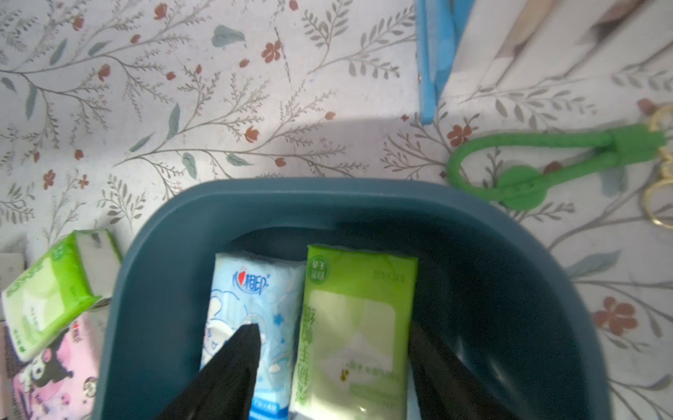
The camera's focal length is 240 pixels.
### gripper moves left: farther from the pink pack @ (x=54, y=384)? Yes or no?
No

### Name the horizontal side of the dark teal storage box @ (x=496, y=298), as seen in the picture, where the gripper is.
Left

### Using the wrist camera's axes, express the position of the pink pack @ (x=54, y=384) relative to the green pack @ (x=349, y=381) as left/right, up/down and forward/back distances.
Left: 17.9cm, down: 3.5cm, forward: 4.8cm

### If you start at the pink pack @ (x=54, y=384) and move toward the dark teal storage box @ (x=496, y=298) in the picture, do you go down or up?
Up

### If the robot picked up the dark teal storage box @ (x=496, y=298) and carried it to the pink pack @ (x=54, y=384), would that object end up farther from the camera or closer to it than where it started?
Farther

